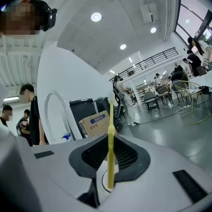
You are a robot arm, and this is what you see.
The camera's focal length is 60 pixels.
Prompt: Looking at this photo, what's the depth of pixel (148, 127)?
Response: ~1.3 m

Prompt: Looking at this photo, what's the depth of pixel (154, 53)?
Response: ~3.3 m

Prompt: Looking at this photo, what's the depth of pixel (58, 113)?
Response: ~0.7 m

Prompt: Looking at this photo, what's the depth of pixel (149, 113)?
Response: ~2.0 m

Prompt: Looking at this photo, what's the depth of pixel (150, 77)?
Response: ~4.4 m

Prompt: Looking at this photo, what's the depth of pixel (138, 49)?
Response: ~4.0 m

